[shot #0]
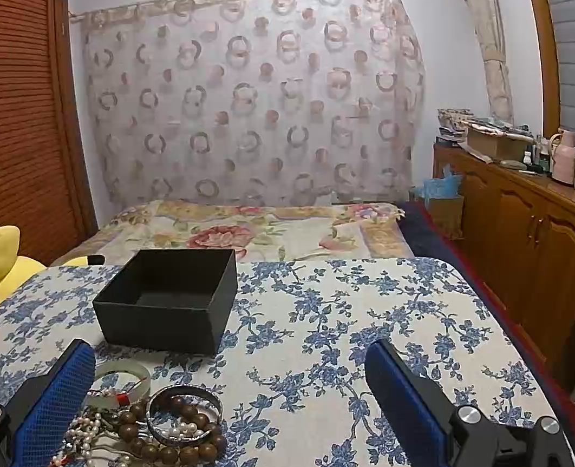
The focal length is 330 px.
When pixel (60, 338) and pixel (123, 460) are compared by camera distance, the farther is pixel (60, 338).
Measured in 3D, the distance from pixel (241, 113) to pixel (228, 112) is 0.08m.
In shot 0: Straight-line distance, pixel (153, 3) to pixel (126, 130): 0.94m.
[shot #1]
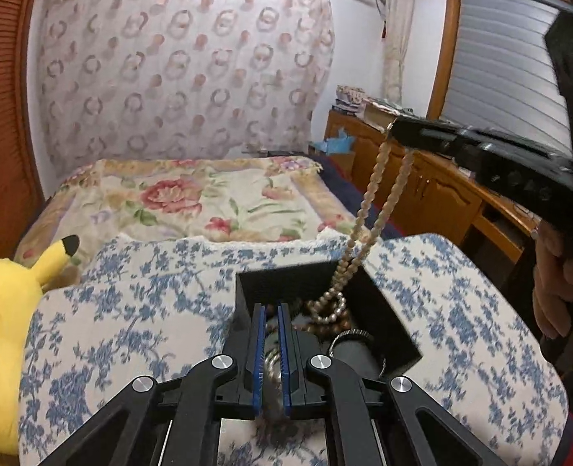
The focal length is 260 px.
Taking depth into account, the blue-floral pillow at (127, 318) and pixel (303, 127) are 2.12m apart.
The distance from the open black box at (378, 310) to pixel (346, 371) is 0.17m.
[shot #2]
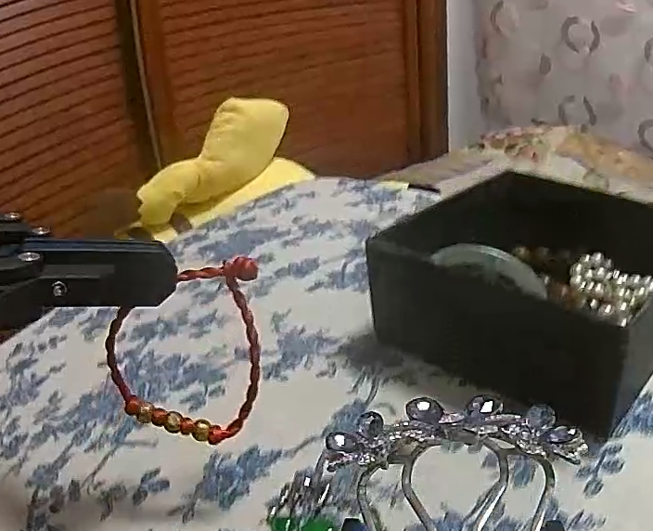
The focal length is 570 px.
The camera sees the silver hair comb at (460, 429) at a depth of 0.13m.
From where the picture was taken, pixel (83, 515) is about 0.21m away.
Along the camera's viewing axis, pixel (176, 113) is 0.96m out.
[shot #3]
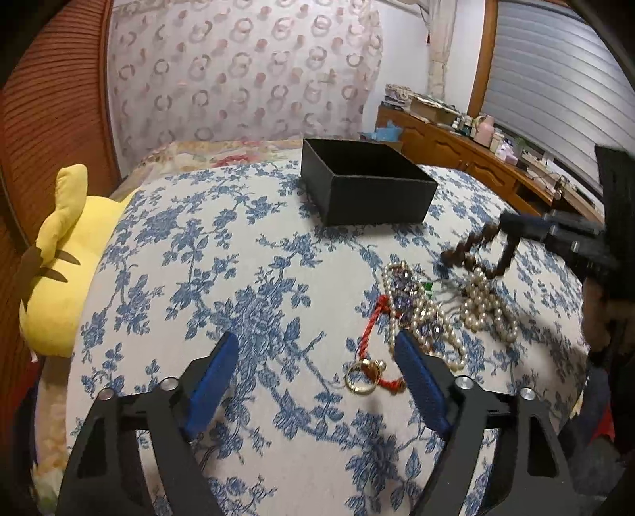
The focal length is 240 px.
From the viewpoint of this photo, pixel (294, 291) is 0.18m away.
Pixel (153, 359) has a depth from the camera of 0.13m.
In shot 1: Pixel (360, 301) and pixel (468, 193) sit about 1.26m from each other.
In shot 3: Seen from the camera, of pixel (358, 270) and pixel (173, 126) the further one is pixel (173, 126).
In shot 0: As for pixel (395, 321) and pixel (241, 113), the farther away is pixel (241, 113).
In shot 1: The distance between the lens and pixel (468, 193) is 1.11m.
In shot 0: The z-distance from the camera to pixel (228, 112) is 2.06m.
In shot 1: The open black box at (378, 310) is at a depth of 0.23m.
